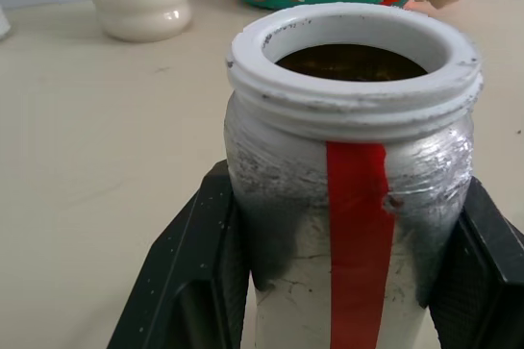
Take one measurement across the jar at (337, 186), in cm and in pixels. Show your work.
Real span ≈ 4.1 cm
Opposite edges: (233, 186), (466, 186)
Apparent span = 466 - 233 = 233 px
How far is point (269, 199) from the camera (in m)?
0.062
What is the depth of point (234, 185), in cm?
7.0
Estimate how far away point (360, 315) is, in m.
0.070
